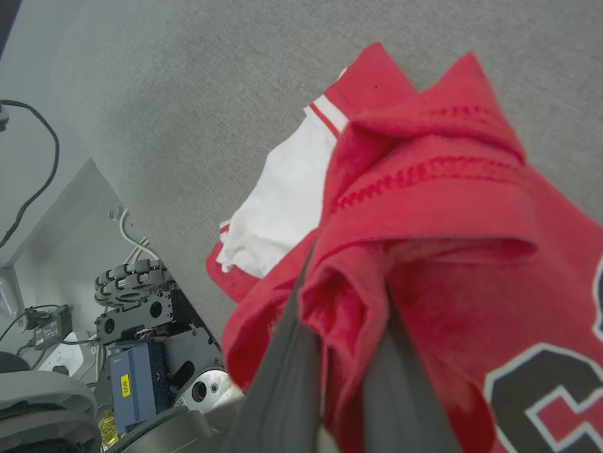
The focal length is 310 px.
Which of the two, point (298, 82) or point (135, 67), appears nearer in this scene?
point (298, 82)

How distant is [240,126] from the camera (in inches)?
9.82

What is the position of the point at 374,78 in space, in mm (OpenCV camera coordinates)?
(45, -91, 185)

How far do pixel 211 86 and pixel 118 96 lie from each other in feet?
0.44

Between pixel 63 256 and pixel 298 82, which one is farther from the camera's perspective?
pixel 63 256

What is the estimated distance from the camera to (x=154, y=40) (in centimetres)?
32.6

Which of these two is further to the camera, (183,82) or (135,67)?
(135,67)

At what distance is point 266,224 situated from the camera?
197 millimetres

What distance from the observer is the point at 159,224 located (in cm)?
28.4

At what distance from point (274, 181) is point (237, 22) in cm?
17.4

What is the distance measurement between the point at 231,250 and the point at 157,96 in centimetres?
19.4

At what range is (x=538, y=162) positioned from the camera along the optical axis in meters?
0.15

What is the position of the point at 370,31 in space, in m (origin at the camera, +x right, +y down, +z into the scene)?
(0.049, -0.140, 0.213)

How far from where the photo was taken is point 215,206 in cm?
24.9

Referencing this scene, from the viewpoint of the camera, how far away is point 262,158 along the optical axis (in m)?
0.23

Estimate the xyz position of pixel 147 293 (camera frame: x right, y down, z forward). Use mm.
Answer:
(-250, 109, 530)

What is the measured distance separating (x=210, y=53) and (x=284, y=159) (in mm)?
155

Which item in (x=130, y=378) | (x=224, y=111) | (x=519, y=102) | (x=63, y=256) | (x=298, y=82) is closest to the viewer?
(x=519, y=102)

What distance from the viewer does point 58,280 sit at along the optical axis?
1.01 m

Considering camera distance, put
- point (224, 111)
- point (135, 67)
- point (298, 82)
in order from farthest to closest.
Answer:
point (135, 67) > point (224, 111) > point (298, 82)

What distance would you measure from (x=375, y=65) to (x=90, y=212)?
3.436 ft

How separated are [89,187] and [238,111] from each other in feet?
3.13

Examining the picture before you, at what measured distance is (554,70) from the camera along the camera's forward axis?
155 mm
